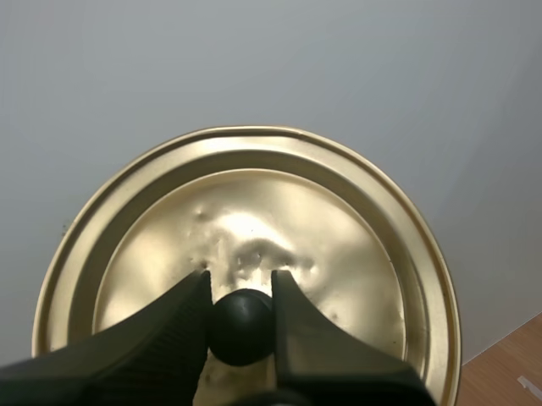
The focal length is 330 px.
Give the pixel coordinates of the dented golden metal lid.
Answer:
(253, 204)

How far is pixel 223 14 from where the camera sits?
0.321 m

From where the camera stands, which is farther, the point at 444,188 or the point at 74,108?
the point at 444,188

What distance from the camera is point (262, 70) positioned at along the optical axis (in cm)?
33.7

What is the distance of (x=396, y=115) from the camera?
368 millimetres

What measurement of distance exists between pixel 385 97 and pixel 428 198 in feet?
0.446

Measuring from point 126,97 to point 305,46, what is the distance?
18.7 centimetres

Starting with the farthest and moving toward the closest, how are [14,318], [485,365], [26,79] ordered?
[485,365] → [14,318] → [26,79]

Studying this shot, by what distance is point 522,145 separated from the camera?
1.393ft

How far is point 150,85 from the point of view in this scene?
12.64 inches

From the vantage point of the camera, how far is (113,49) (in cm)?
30.6

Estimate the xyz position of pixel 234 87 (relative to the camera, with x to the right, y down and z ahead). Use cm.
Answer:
(-4.4, -11.7, 33.6)

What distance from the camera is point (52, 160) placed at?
1.039 ft

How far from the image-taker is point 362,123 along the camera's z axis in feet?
1.174

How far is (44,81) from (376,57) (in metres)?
0.330

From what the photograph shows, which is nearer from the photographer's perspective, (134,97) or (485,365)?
(134,97)

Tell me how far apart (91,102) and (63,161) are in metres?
0.065

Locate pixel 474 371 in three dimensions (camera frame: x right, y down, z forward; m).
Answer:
(0.322, 0.277, 0.531)
